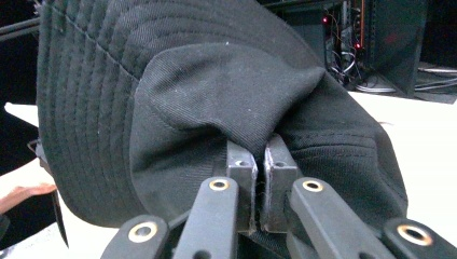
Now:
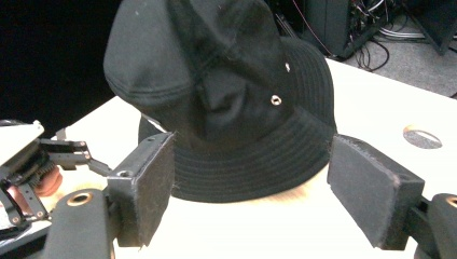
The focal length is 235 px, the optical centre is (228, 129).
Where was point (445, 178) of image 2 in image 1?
[401, 140]
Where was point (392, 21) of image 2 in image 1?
[366, 80]
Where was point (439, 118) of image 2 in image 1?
[392, 108]
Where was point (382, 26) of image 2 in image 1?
[358, 84]
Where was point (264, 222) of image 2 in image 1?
hidden
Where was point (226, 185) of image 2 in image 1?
hidden
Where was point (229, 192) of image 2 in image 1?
hidden
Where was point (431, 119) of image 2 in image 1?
[387, 109]
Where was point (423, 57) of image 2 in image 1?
hidden
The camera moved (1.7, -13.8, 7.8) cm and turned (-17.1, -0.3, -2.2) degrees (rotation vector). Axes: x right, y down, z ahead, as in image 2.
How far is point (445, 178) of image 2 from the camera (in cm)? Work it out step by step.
Match in image 1: (401, 140)
Lens distortion: small
With the camera's turn undone = (401, 140) rotated by (17.1, 0.3, 2.2) degrees = (408, 76)
Shift in y = 76 - 178 = -102 px
Pixels from centre = 76 - 129 = -53 px
Depth = (focal length × move down - pixels from centre × move ahead) / shift = (235 × (-13.8) - (-53) × 7.8) / (-102) = (-3243 - (-413.4)) / (-102) = -2829.6 / (-102) = 27.7 cm
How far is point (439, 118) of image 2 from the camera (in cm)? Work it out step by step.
Match in image 1: (392, 108)
Lens distortion: small
With the camera's turn undone = (392, 108) rotated by (17.1, 0.3, 2.2) degrees = (408, 40)
Shift in y = 40 - 118 = -78 px
Pixels from centre = 40 - 129 = -89 px
Depth = (focal length × move down - pixels from centre × move ahead) / shift = (235 × (-13.8) - (-89) × 7.8) / (-78) = (-3243 - (-694.2)) / (-78) = -2548.8 / (-78) = 32.7 cm
